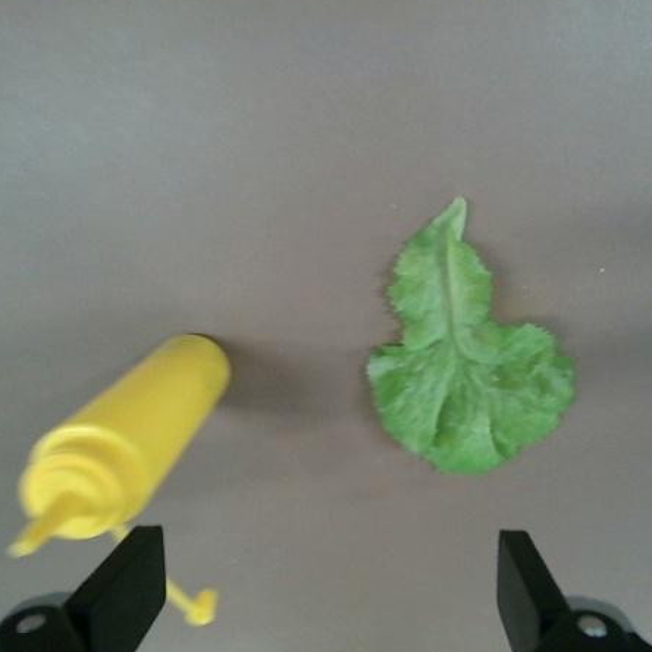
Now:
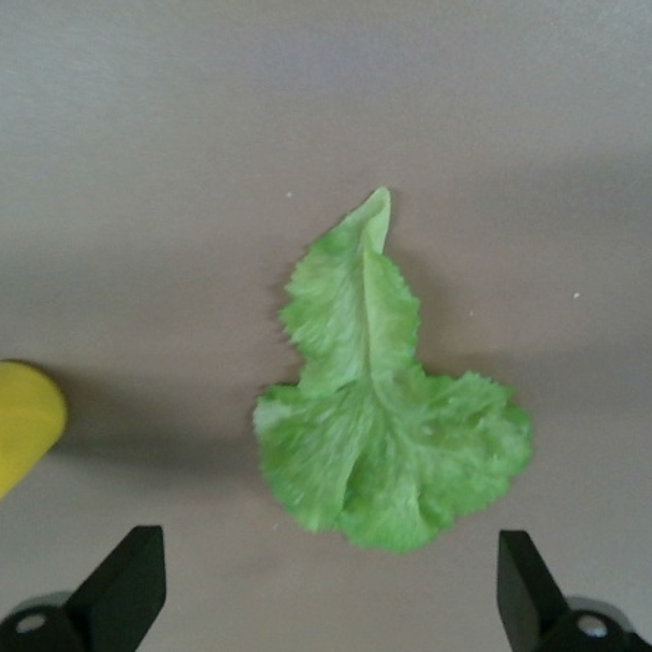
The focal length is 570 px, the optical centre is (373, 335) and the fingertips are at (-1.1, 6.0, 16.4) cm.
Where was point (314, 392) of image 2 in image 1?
[413, 346]
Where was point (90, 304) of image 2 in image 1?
[249, 290]
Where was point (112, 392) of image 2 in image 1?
[263, 355]
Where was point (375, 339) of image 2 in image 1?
[457, 305]
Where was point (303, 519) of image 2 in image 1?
[406, 442]
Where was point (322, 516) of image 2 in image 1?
[420, 441]
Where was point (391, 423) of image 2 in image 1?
[468, 371]
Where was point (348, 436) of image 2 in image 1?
[438, 381]
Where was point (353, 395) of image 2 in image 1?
[440, 351]
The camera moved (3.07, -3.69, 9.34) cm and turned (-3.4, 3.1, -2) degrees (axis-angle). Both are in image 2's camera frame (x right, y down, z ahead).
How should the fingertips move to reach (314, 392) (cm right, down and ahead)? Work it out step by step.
Match in image 1: (413, 346)
Lens distortion: small
Without the rotation = (413, 346) rotated by (3.4, -3.1, 2) degrees = (382, 313)
Parallax in y = 313 − 392 = -79 px
Pixels from centre = 313 − 335 = -22 px
Depth = (focal length × move down − pixels from centre × move ahead) / parallax = (570 × (-3.69) − (-22) × 9.34) / (-79) = (-2103.3 − (-205.48)) / (-79) = -1897.82 / (-79) = 24.0 cm
Right of the camera = (x − centre x) × depth / focal length = (314 − 373) × 24.0 / 570 = -2.5 cm
Down from the camera = (y − centre y) × depth / focal length = (392 − 335) × 24.0 / 570 = 2.4 cm
Offset = (right, down, depth) − fingertips = (-2.5, 2.4, 24.0) − (-1.1, 6.0, 16.4) = (-1.4, -3.6, 7.6) cm
Would closing now pinch that exact spot? no
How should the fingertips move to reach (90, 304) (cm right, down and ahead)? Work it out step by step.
Match in image 1: (249, 290)
Lens distortion: small
Without the rotation = (249, 290) rotated by (3.4, -3.1, 2) degrees = (218, 250)
Parallax in x = 218 − 90 = 128 px
Pixels from centre = 218 − 373 = -155 px
Depth = (focal length × move right − pixels from centre × move ahead) / parallax = (570 × 3.07 − (-155) × 9.34) / 128 = (1749.9 − (-1447.7)) / 128 = 3197.6 / 128 = 25.0 cm
Right of the camera = (x − centre x) × depth / focal length = (90 − 373) × 25.0 / 570 = -12.4 cm
Down from the camera = (y − centre y) × depth / focal length = (304 − 335) × 25.0 / 570 = -1.4 cm
Offset = (right, down, depth) − fingertips = (-12.4, -1.4, 25.0) − (-1.1, 6.0, 16.4) = (-11.3, -7.4, 8.6) cm
Would closing now pinch that exact spot? no
